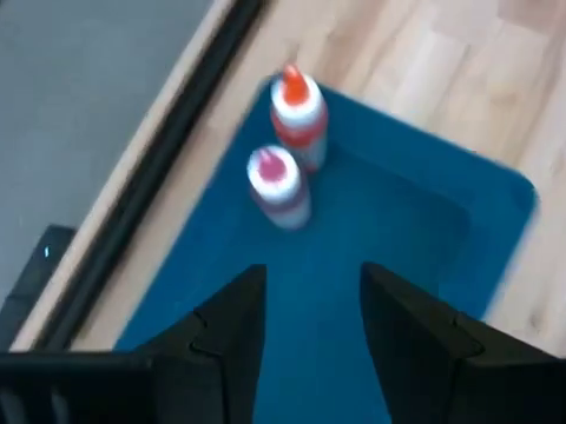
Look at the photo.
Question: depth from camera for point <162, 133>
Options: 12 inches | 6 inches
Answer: 12 inches

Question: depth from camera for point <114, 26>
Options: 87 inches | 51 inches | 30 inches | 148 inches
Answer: 51 inches

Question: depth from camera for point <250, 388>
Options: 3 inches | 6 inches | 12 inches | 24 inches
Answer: 3 inches

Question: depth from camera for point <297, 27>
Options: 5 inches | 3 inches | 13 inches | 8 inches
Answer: 13 inches

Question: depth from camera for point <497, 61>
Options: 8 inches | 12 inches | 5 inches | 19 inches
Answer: 12 inches

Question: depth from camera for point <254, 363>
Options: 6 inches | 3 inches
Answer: 3 inches

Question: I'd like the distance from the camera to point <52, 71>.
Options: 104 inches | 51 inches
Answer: 51 inches

